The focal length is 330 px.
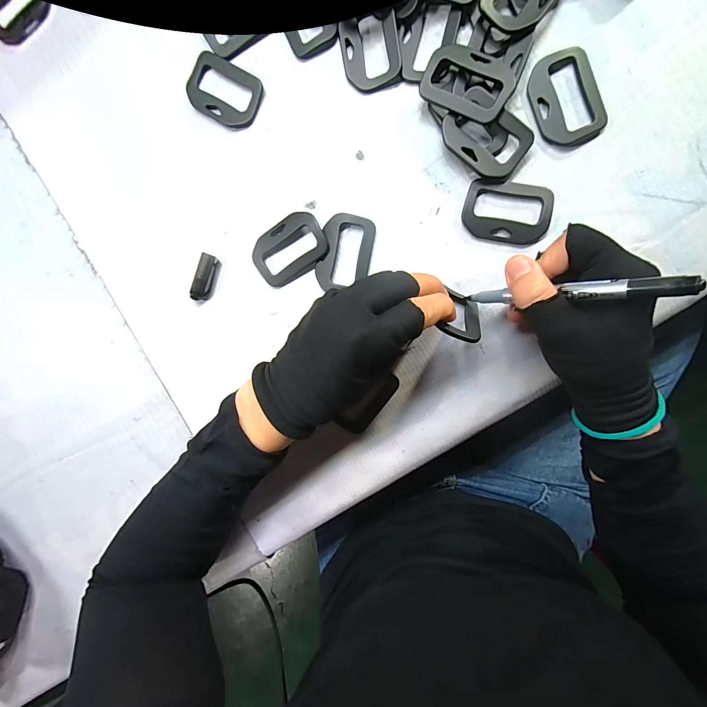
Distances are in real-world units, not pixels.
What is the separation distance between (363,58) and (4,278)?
367 mm

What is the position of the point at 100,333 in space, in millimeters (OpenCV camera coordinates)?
(-226, -18, 298)

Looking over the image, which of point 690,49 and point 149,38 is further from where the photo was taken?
point 149,38

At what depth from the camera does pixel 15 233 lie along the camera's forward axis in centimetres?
30.3

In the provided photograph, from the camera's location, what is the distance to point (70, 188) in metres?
0.293

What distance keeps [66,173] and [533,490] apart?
0.567 m

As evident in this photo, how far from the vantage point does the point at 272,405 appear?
0.204m

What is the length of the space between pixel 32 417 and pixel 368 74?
41.8 cm

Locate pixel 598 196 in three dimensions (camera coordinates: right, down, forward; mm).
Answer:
(174, -111, 237)

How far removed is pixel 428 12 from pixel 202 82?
0.592 ft

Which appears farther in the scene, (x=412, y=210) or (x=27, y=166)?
(x=27, y=166)

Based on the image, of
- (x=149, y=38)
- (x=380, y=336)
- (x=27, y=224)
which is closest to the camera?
(x=380, y=336)

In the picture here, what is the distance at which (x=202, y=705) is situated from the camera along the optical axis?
0.637 ft

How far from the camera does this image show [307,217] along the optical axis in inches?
10.16

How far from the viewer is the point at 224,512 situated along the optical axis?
234 millimetres

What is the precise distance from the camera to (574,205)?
0.239 meters

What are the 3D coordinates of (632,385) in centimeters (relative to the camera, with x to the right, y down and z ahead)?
(16.3, 1.9, 19.5)

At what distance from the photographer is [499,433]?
1.467ft

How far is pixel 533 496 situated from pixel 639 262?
0.992 feet

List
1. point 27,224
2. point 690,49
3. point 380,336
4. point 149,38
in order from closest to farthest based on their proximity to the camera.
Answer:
point 380,336 < point 690,49 < point 149,38 < point 27,224

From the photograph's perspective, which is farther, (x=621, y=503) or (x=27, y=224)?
(x=27, y=224)

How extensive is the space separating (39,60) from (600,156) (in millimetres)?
463

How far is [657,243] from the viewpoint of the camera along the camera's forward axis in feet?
0.771
